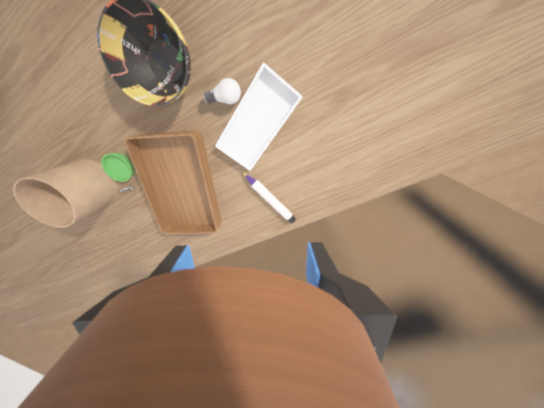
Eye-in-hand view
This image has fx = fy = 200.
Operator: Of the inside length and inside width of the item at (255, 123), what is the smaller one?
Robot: about 6.2 cm
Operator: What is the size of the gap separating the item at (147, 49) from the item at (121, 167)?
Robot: about 12.7 cm
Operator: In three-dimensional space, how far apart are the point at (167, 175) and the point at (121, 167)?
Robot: about 8.4 cm
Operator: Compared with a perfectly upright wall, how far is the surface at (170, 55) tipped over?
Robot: about 90 deg
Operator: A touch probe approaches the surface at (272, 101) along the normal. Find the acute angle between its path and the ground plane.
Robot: about 90 deg
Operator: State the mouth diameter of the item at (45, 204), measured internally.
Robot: about 8.4 cm
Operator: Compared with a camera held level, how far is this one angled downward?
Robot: about 61 deg
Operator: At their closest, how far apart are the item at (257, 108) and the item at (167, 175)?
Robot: about 2.5 cm
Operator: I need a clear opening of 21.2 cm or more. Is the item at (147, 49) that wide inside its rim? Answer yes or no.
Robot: no
